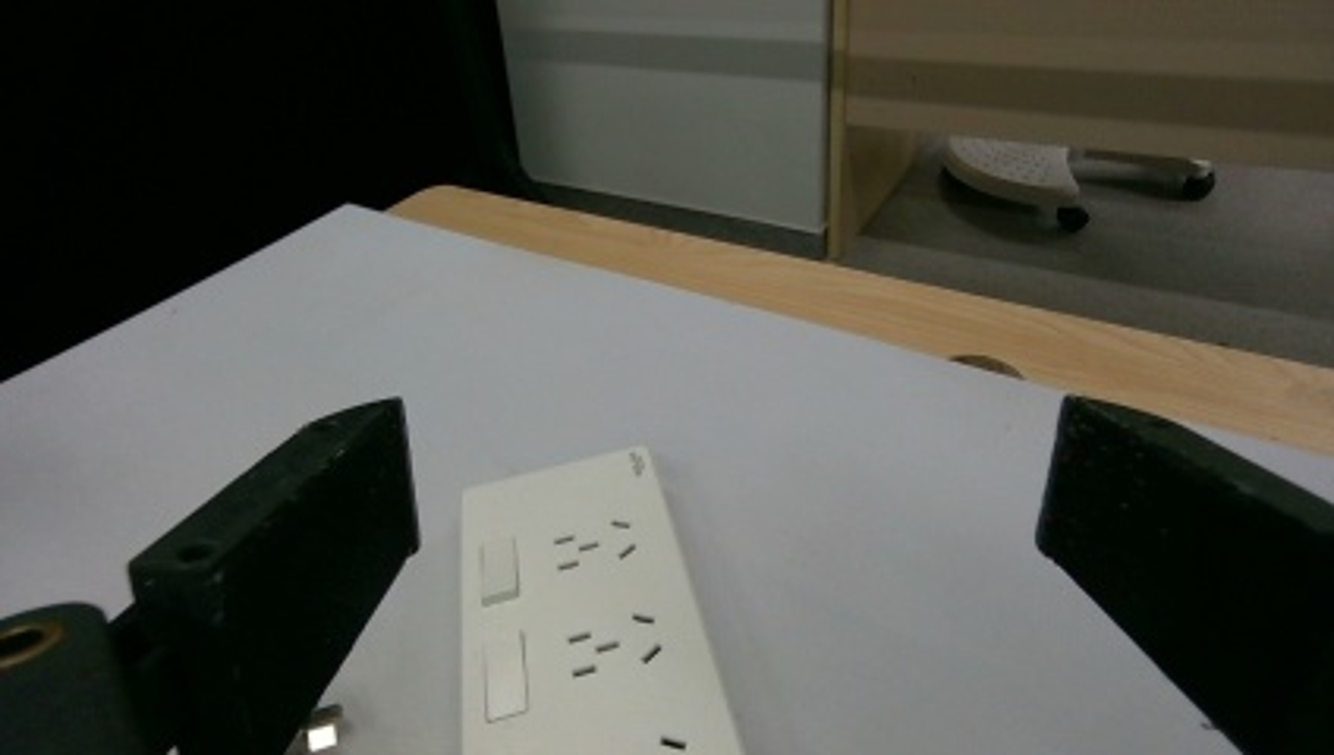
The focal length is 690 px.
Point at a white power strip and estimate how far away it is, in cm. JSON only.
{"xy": [589, 671], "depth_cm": 22.9}
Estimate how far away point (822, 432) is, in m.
0.336
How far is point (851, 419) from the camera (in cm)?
33.9
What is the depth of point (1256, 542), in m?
0.066
